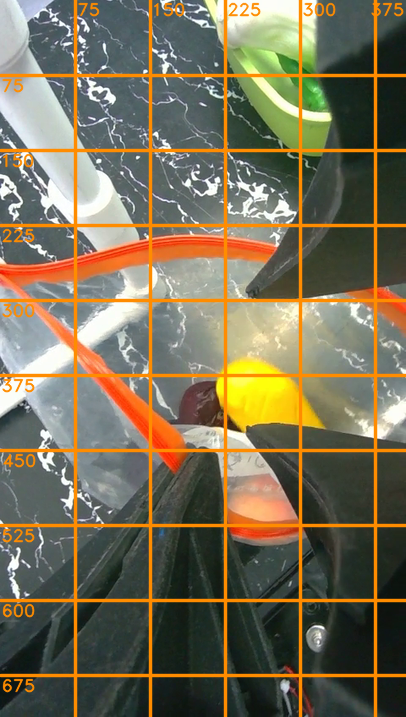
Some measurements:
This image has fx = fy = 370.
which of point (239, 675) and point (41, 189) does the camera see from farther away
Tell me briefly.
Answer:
Point (41, 189), by depth.
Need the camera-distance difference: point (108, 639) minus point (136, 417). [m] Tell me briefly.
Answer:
Approximately -0.056 m.
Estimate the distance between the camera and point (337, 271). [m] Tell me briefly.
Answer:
The depth is 0.100 m.
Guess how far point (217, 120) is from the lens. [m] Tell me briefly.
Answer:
Its depth is about 0.432 m.
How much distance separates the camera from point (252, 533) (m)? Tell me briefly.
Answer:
Approximately 0.139 m.
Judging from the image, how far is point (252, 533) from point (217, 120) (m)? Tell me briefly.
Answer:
Somewhere around 0.456 m.
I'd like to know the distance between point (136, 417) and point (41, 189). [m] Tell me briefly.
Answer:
~0.430 m
